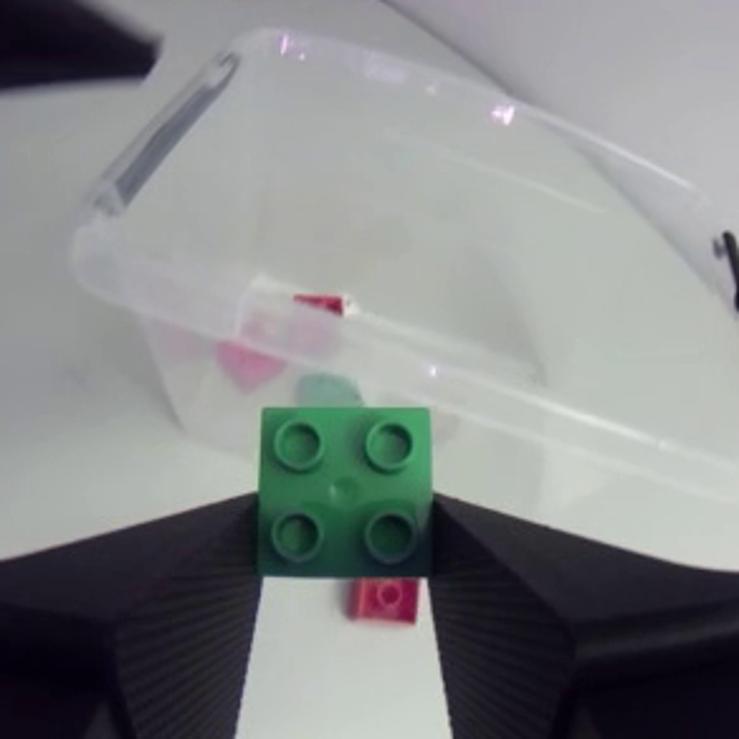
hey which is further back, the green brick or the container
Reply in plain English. Of the green brick and the container, the camera is farther from the container.
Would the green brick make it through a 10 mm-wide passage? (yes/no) no
